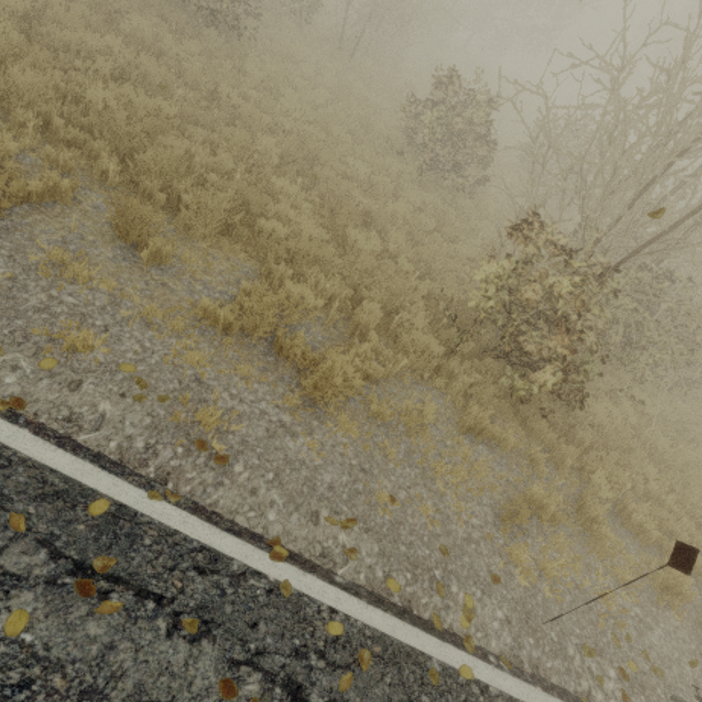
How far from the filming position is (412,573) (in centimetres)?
485

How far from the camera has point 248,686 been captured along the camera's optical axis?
3.50 m

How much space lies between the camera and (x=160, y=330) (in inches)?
214

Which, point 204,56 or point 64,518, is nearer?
point 64,518

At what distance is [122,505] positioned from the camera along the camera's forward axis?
3956 mm

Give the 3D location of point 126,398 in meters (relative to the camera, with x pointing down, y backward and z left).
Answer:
(0.43, -4.74, 2.05)

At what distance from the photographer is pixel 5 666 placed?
3056 millimetres

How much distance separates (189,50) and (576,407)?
425 inches

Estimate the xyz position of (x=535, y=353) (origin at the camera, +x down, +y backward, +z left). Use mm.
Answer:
(22, -6972, -2746)

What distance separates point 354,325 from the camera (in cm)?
685

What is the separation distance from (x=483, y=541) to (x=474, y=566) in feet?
1.19

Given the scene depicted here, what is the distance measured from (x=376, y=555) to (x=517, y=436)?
3389 mm

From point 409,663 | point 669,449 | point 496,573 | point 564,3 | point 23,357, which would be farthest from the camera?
point 564,3

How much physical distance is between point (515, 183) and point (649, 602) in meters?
14.1

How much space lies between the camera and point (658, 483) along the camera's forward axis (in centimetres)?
800

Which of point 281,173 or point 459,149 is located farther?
point 459,149

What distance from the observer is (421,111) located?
41.4 ft

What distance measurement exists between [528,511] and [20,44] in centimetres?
973

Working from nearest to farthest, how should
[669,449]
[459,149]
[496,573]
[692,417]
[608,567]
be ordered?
1. [496,573]
2. [608,567]
3. [669,449]
4. [692,417]
5. [459,149]

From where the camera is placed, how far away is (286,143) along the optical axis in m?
9.41

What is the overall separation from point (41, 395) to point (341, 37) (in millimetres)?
16609

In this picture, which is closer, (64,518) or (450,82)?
(64,518)

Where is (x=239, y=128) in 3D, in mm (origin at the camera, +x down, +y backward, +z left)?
(-4181, -9132, 2048)
